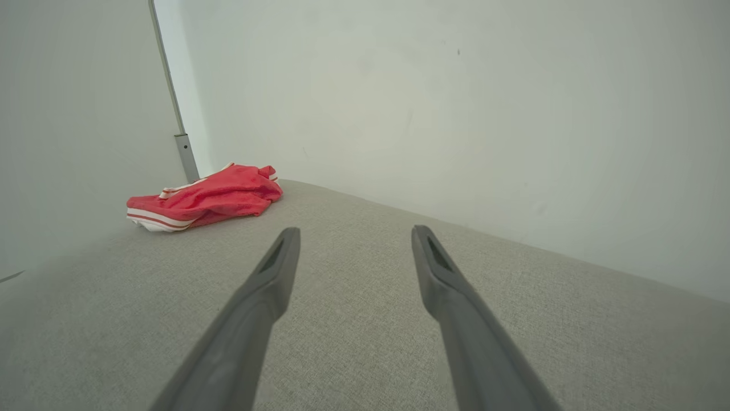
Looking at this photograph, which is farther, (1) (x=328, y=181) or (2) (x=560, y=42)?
(1) (x=328, y=181)

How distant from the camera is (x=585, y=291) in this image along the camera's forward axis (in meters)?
0.269

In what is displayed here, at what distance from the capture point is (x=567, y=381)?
0.611 ft

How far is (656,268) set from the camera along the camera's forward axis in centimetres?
41.9

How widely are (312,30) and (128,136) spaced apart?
731 mm

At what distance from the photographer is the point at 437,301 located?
8.3 cm

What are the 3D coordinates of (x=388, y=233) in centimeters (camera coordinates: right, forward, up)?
(2.9, 37.8, -1.1)

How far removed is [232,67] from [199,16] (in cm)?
21.1

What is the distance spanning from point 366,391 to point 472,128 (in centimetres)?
47.7

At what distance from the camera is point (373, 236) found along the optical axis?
0.371 metres

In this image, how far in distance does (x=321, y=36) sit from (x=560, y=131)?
1.742 ft

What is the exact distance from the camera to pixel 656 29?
1.098 feet

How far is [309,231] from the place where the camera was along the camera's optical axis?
0.385m

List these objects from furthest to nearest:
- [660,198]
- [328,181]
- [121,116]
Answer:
[121,116]
[328,181]
[660,198]

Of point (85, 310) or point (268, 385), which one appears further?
point (85, 310)

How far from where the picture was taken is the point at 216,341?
6.2 centimetres

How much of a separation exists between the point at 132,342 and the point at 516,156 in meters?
0.576

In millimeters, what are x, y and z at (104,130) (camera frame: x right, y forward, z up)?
(-820, 841, 297)

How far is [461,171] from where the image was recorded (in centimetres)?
55.1

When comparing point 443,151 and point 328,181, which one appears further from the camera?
point 328,181

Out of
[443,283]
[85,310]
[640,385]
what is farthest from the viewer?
[85,310]

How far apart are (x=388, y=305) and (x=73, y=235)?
43.31 inches

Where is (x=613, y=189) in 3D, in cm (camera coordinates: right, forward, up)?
(38.1, 42.0, 5.6)
